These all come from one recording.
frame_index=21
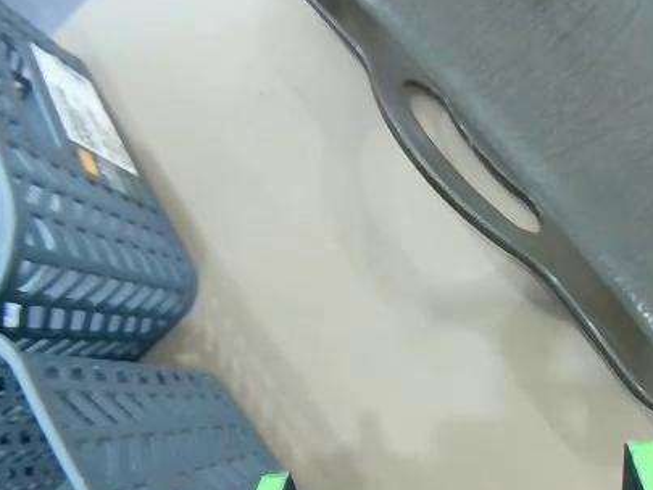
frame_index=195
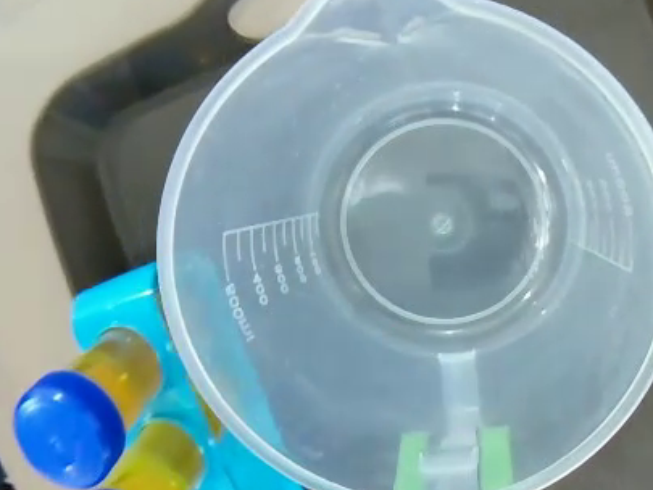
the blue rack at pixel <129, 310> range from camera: 0.201 m
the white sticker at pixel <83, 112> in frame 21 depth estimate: 0.281 m
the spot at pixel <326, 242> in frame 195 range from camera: 0.198 m
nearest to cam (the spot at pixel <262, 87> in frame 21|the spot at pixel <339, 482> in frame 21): the spot at pixel <339, 482> in frame 21
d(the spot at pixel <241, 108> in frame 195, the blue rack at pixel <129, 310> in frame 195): 0.120 m
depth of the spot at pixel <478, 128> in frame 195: 0.190 m
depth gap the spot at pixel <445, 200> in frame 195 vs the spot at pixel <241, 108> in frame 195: 0.100 m
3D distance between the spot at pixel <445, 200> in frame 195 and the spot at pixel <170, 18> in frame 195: 0.149 m
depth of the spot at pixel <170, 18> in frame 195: 0.247 m
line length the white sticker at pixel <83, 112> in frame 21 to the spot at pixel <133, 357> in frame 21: 0.126 m
